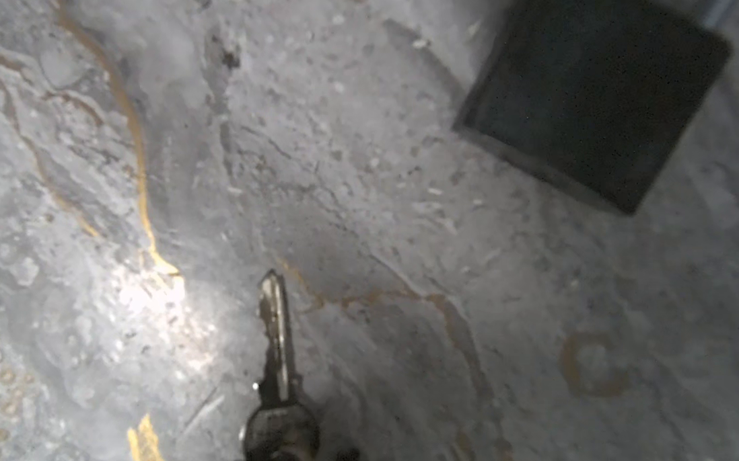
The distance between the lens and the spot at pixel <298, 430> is 9.4 centimetres.
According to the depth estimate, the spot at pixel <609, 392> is 9.8 centimetres from the camera.
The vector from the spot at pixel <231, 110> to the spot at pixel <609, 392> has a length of 9.0 centimetres.
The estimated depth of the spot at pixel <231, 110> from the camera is 8.4 centimetres.
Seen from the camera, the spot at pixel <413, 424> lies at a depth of 9.6 centimetres.
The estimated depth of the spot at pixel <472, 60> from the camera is 8.7 centimetres.
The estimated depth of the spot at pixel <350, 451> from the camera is 9.6 centimetres.
